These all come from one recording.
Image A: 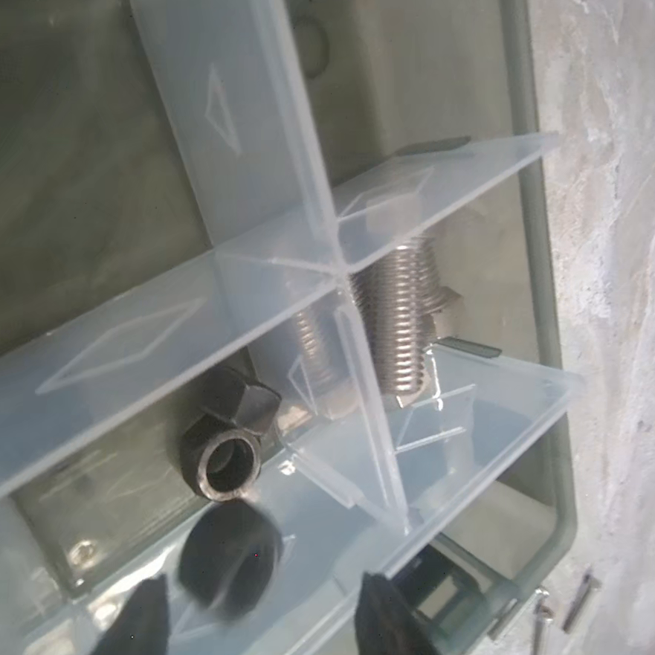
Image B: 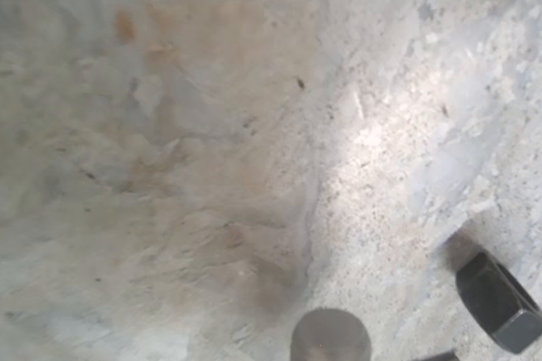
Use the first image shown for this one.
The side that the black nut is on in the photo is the left.
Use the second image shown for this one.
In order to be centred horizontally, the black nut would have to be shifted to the left.
